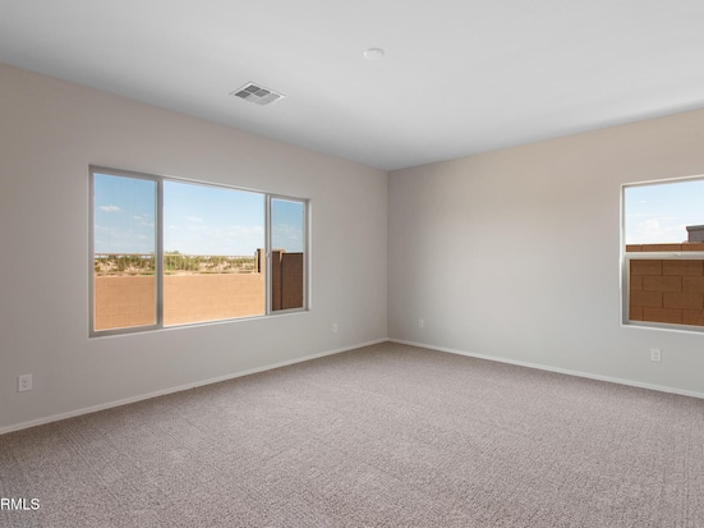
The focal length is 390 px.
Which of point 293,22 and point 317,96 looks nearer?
point 293,22

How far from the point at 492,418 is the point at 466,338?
215 cm

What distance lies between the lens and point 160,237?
3.70 metres

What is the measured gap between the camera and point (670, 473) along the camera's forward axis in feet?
7.41

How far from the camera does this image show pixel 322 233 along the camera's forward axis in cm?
514

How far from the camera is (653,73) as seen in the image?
2.87 metres

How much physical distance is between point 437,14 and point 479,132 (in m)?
2.19

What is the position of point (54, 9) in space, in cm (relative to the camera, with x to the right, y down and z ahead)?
(-168, -144, 225)

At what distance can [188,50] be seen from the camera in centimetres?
266

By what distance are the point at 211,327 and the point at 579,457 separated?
131 inches

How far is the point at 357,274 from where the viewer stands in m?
5.62

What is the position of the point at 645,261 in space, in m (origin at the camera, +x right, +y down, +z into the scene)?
(3.00, -0.03, 3.94)

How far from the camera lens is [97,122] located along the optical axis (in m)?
3.28

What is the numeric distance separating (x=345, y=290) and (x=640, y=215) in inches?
138

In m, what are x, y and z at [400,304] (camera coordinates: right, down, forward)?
(0.74, 0.62, 5.95)

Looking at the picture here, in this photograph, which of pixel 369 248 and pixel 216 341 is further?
pixel 369 248

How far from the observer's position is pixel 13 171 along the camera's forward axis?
2.89m

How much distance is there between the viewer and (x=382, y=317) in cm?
607

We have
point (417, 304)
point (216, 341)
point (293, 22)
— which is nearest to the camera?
point (293, 22)

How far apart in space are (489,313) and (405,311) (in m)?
1.34

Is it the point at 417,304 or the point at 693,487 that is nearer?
the point at 693,487

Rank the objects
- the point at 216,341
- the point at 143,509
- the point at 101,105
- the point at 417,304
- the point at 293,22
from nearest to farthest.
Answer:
1. the point at 143,509
2. the point at 293,22
3. the point at 101,105
4. the point at 216,341
5. the point at 417,304

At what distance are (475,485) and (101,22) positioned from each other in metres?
3.44
